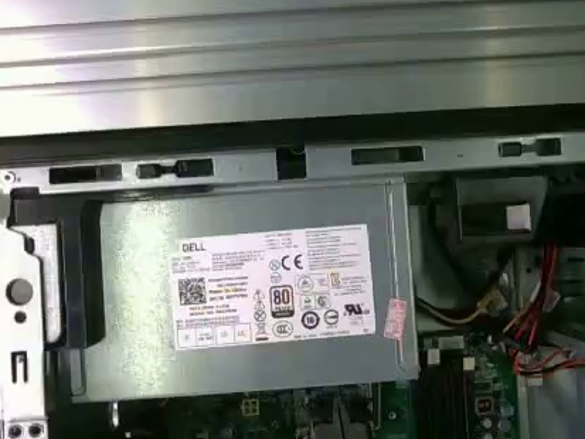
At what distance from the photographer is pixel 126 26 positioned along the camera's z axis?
37.8cm

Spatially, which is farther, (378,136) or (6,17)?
(6,17)

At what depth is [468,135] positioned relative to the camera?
8.11 inches

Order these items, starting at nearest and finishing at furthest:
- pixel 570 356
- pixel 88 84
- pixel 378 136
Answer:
pixel 378 136
pixel 570 356
pixel 88 84

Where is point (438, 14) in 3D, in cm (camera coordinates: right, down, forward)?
(9.9, -13.9, 37.8)

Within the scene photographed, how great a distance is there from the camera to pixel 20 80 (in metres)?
0.377

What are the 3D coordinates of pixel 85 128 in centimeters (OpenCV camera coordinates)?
(-13.8, -6.1, 37.5)

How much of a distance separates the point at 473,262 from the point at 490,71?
13.0 cm

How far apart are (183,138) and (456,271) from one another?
0.729 feet

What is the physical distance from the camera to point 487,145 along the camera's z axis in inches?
8.14

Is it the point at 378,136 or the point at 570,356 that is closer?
the point at 378,136

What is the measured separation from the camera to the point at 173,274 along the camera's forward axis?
0.214 m

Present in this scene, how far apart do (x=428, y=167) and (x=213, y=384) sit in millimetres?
115

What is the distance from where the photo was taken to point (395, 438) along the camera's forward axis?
34.8cm

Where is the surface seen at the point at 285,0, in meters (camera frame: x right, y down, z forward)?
(-0.005, -0.148, 0.378)

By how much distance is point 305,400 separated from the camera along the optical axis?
0.348 meters

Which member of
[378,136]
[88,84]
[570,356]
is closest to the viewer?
[378,136]

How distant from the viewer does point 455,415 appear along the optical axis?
0.345 metres

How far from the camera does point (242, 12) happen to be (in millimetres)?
378

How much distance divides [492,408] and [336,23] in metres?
0.271

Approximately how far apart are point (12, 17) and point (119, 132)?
23.8 centimetres

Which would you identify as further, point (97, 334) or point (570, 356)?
point (570, 356)

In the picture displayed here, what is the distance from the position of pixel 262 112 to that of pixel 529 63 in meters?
0.184
